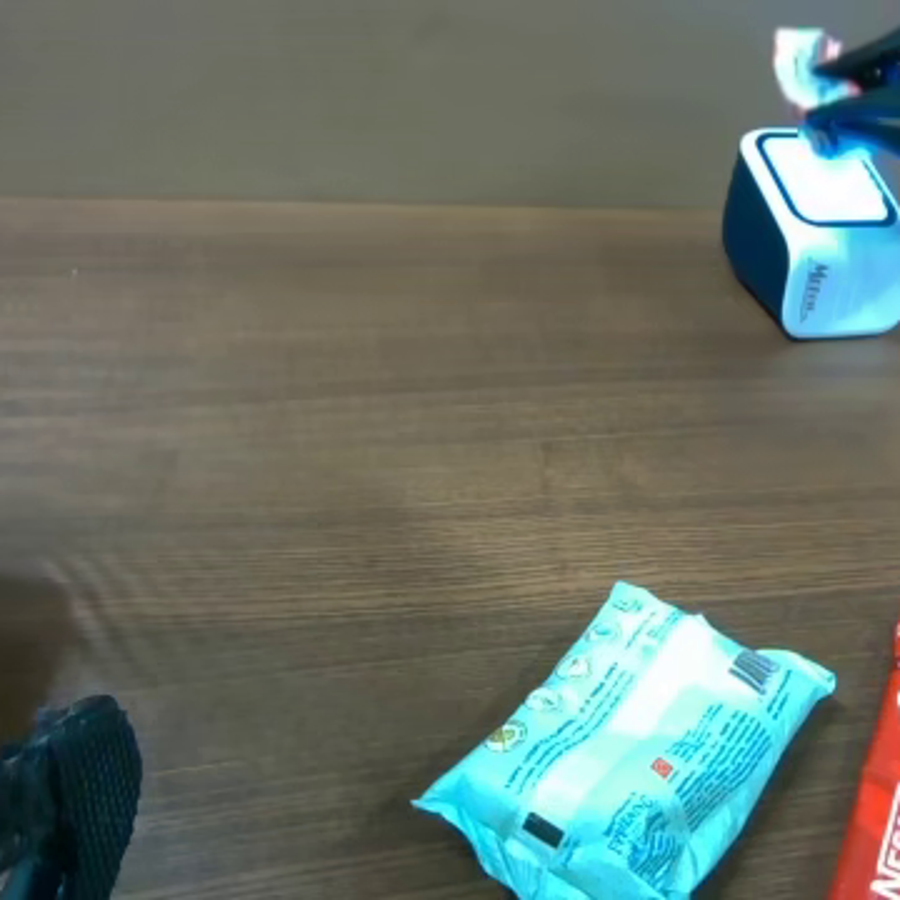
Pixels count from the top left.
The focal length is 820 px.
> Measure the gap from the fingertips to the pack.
16.7 inches.
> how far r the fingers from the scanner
16.8 inches.
